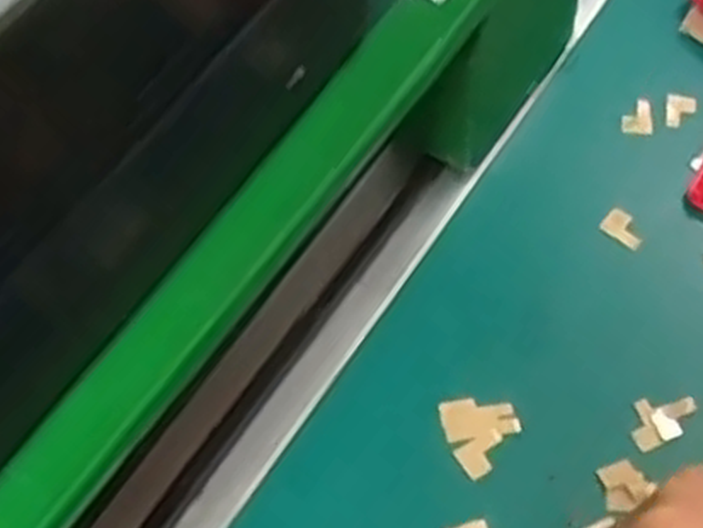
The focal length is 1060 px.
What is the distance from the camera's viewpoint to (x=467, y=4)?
346 millimetres

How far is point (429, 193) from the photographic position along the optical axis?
0.434 metres

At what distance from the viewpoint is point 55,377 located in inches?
13.40

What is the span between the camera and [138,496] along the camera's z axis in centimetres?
37.7

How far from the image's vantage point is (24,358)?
13.30 inches

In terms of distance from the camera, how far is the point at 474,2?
0.348 metres

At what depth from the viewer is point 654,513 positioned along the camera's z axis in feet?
0.927

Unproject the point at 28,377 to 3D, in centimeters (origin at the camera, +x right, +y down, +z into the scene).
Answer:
(-9.9, 3.6, 33.6)

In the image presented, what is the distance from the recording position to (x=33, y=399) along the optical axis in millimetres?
334

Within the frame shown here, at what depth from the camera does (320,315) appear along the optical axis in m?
0.409
